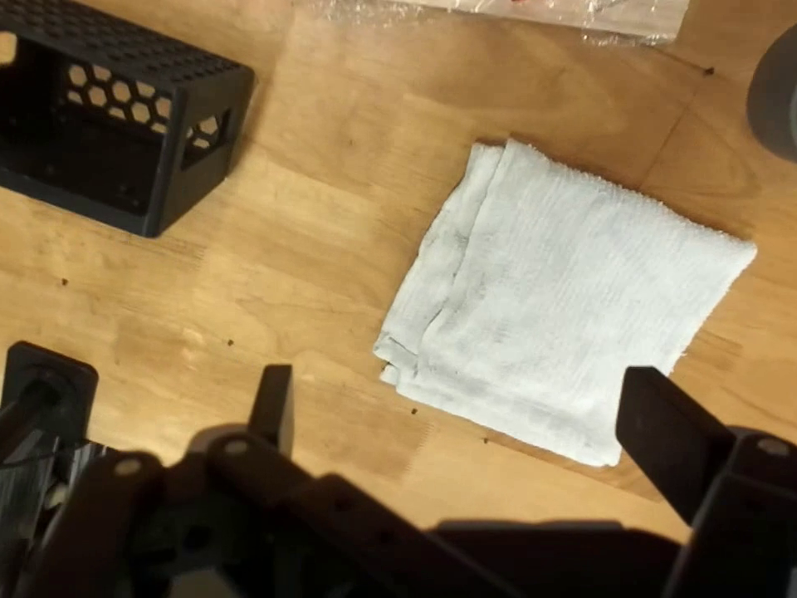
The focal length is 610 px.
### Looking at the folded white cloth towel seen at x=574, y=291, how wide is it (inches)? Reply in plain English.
The breadth of the folded white cloth towel seen at x=574, y=291 is about 8.0 in.

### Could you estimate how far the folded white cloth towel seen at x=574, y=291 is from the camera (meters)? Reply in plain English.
Seen from the camera, the folded white cloth towel seen at x=574, y=291 lies at a depth of 0.436 m.

